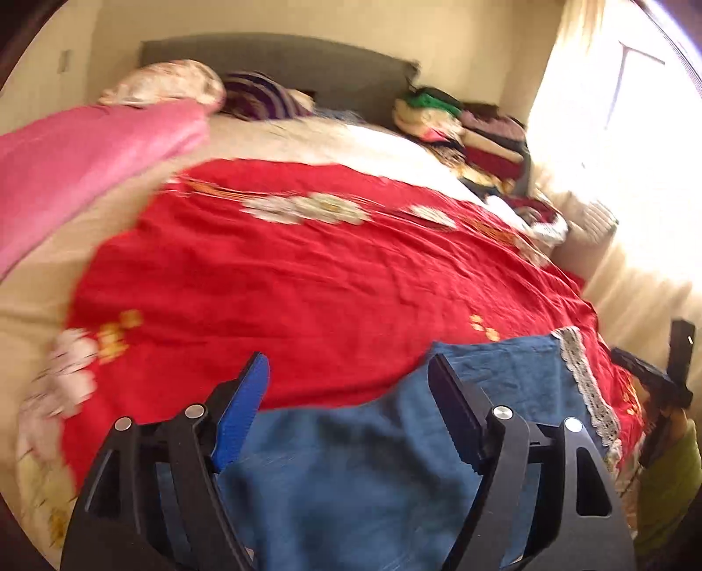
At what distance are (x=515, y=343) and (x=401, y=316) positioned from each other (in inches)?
6.08

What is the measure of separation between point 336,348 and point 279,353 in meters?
0.052

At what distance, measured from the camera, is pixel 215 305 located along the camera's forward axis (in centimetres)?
23.2

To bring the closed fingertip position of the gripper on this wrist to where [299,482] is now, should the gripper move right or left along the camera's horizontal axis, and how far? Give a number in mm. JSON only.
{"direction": "left", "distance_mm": 29}

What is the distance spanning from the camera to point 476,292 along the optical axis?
1.214ft

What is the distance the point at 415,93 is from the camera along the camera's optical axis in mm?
1504

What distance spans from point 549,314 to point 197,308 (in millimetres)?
503

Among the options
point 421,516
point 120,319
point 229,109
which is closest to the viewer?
point 421,516

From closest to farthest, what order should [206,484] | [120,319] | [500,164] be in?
1. [206,484]
2. [120,319]
3. [500,164]

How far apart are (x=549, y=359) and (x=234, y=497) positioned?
1.211 feet

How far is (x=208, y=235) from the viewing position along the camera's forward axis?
297 millimetres

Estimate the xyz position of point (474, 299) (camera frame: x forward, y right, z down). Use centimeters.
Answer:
(35.3, 17.7, 1.4)

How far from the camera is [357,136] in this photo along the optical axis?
1.117 meters

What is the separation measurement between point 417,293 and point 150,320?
0.969 ft

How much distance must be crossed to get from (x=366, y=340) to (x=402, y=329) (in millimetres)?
46

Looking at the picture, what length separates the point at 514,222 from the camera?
131.4 cm

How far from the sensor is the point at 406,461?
0.157m

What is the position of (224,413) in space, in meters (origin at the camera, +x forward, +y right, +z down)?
(0.070, -0.038, 0.038)

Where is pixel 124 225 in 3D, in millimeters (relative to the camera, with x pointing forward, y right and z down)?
(311, -359, -103)

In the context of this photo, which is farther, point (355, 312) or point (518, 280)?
point (518, 280)

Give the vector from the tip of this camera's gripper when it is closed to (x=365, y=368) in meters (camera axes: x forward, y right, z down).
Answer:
(0.100, 0.015, 0.034)

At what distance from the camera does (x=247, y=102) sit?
1.065 metres

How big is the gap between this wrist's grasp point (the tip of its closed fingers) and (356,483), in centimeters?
9.3

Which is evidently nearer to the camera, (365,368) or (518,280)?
(365,368)

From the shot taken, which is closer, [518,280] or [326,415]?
[326,415]

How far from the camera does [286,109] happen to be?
117.3cm

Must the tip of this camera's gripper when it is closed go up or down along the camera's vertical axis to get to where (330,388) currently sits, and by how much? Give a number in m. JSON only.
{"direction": "down", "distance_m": 0.045}
